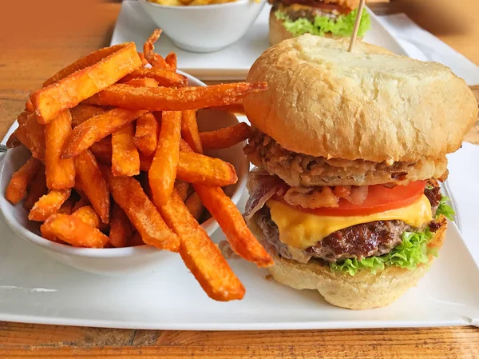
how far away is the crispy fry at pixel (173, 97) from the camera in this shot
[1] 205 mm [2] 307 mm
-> 2
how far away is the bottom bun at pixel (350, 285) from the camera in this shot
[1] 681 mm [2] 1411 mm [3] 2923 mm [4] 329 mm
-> 4
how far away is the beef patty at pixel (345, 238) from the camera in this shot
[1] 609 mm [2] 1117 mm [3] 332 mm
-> 3
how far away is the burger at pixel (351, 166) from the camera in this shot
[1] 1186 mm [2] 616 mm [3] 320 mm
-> 3
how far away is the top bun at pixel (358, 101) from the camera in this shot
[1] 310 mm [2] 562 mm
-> 1
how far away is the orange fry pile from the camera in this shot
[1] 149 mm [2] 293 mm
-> 2
